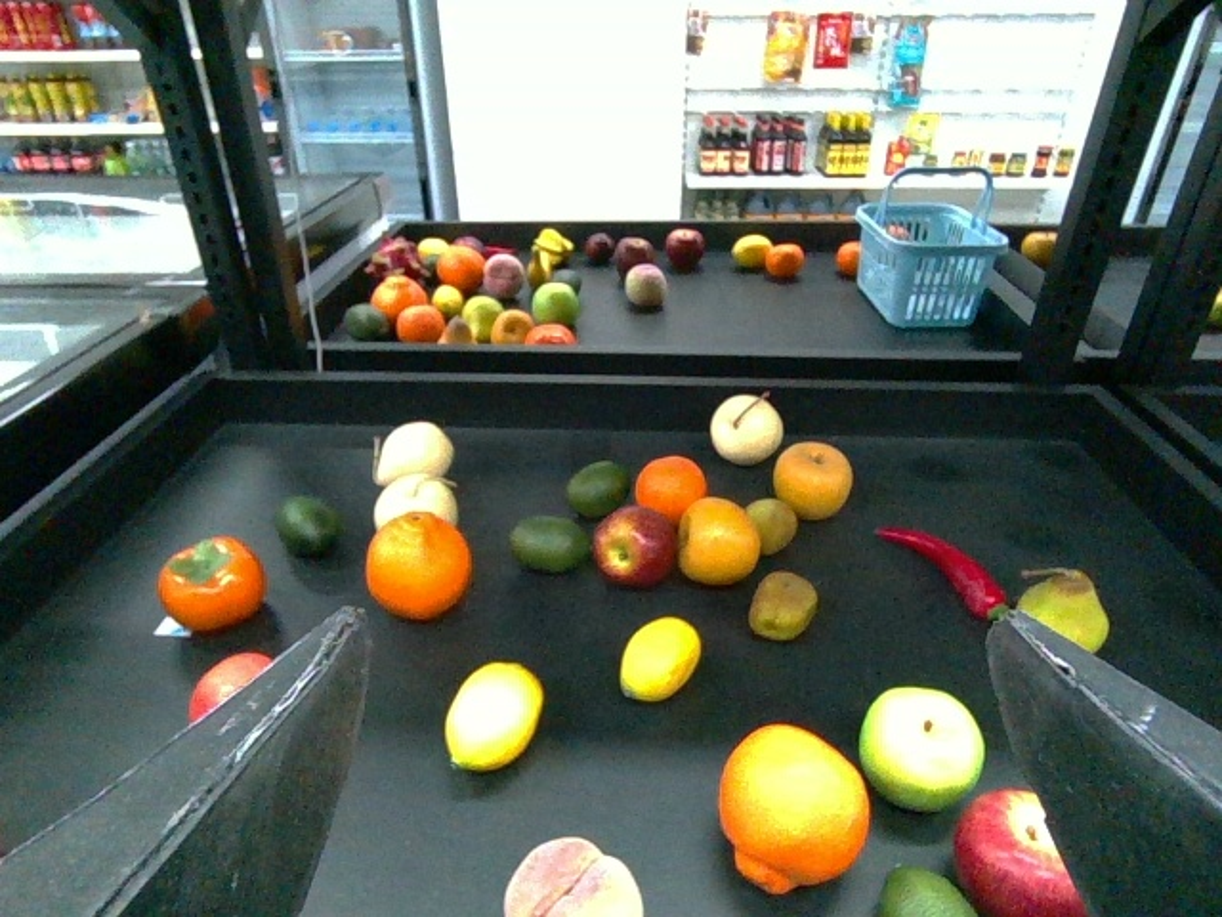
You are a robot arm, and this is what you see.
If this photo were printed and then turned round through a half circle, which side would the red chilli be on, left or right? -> left
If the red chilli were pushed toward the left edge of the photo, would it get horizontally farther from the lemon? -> no
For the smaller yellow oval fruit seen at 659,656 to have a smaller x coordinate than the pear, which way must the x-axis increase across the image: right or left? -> right
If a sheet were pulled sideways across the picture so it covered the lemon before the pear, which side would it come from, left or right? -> left
